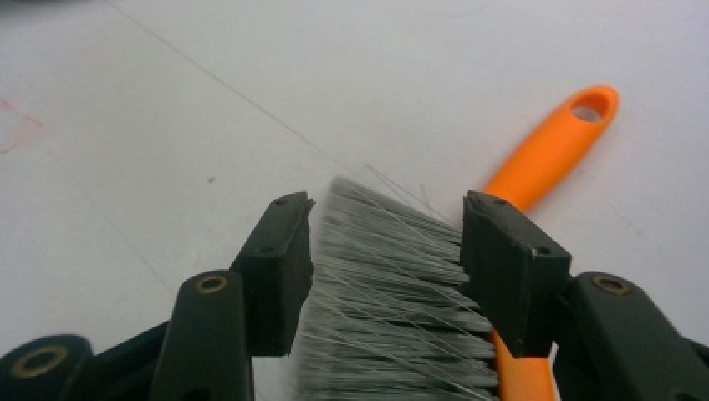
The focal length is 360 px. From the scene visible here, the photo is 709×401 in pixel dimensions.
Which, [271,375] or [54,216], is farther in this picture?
[54,216]

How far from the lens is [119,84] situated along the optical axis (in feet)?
0.70

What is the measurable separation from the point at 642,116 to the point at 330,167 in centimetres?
16.8

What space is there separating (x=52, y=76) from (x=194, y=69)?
0.09 meters

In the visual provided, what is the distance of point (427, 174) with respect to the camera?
6.88 inches

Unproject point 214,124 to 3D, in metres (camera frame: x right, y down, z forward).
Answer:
(-0.075, -0.041, 0.195)

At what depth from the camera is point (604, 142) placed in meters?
0.18

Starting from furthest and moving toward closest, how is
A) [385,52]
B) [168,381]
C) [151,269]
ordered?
[385,52]
[151,269]
[168,381]

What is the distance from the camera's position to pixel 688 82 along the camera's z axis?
20.4 cm

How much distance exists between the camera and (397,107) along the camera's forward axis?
0.652ft

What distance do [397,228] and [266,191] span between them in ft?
0.21

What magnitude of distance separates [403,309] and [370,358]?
0.02 meters

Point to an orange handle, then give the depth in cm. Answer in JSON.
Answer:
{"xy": [552, 151], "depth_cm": 16.9}

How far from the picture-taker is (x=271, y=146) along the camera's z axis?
0.610 ft

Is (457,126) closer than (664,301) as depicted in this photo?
No

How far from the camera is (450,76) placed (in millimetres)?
212

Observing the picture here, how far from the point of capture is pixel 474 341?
0.13 meters

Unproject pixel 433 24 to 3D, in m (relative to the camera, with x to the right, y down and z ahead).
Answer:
(0.053, -0.116, 0.239)
